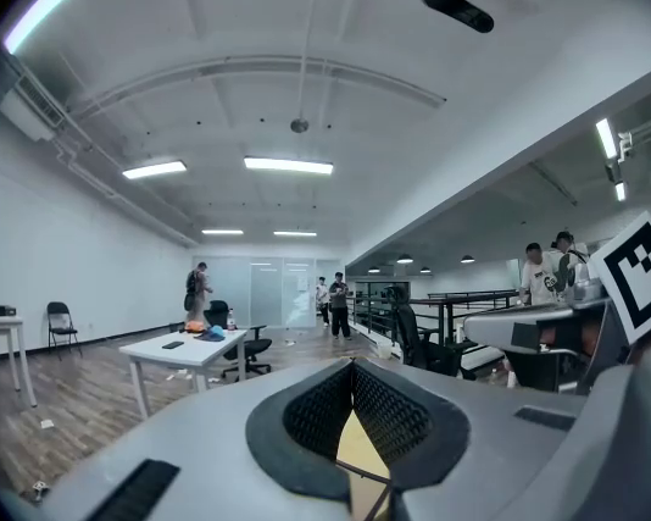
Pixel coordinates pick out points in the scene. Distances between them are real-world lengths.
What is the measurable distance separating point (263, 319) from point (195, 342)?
4744 millimetres

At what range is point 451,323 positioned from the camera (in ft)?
6.225

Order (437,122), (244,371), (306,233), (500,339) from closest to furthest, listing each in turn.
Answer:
(500,339) → (244,371) → (437,122) → (306,233)

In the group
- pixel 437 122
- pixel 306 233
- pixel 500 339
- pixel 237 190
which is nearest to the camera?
pixel 500 339

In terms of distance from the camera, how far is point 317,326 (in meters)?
5.988

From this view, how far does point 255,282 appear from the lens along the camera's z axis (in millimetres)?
5793

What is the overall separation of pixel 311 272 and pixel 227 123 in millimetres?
4555

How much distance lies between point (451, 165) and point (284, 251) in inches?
205.96

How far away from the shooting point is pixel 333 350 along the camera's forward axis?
3.411 m

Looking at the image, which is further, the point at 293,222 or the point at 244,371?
the point at 293,222

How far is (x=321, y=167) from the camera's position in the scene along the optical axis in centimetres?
246.4

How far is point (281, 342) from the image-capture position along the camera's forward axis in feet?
13.306

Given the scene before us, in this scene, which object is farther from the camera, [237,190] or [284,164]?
[237,190]

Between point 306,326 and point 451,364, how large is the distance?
5.115 meters

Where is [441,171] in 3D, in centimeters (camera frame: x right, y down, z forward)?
(139.3, -112.0, 187.1)

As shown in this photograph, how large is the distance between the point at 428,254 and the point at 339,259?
317.6 centimetres

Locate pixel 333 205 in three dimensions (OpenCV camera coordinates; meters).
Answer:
(0.217, -1.640, 5.390)

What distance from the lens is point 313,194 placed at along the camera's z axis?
481.5cm

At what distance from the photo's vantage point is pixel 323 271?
19.970ft

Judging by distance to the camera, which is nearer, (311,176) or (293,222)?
(311,176)

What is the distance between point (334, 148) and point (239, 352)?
342.3 centimetres

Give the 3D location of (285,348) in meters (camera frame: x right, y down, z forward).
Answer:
(-0.848, 1.797, 3.571)

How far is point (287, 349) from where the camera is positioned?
11.555ft
